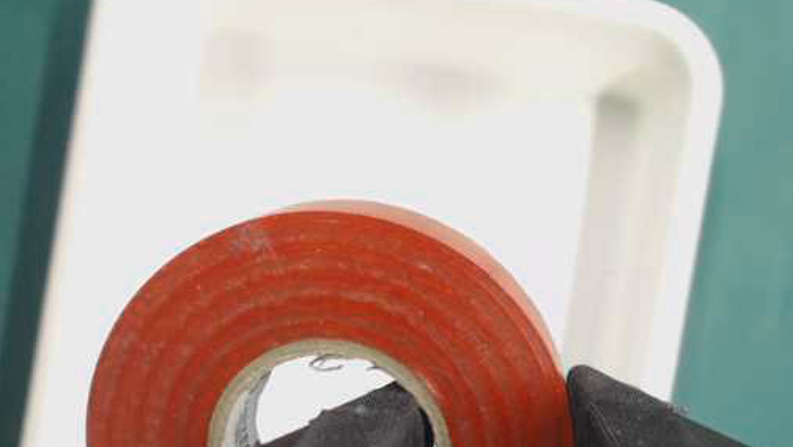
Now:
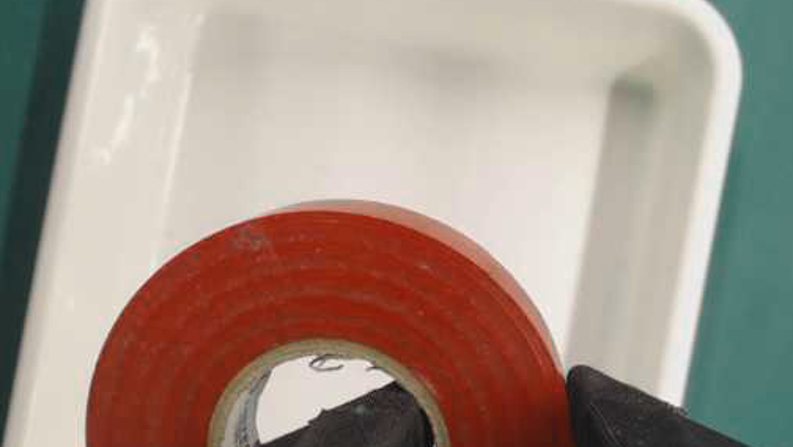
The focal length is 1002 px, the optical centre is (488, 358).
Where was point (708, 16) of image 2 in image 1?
[686, 28]
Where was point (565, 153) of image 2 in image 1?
[554, 162]
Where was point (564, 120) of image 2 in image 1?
[553, 130]
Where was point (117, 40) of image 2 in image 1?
[121, 54]
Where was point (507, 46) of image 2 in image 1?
[497, 59]
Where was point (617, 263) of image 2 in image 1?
[605, 268]
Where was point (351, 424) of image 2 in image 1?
on the gripper
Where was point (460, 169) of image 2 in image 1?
[453, 177]
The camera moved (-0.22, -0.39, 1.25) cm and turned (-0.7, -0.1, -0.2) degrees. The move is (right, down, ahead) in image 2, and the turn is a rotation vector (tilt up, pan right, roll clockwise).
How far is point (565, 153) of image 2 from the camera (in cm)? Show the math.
Same point in image 1: (554, 162)
Lens distortion: small
With the camera's turn undone = (554, 162) rotated by (0.7, 0.1, 0.2) degrees = (557, 149)
Shift in x = 557 - 565 = -8 px, too small to triangulate
Depth ≈ 38.3 cm
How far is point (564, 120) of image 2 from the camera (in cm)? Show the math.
Same point in image 1: (553, 130)
Lens distortion: small
With the camera's turn undone = (553, 130) rotated by (0.7, 0.1, 0.2) degrees = (556, 117)
Shift in x = 556 - 564 = -8 px, too small to triangulate
Depth ≈ 38.4 cm
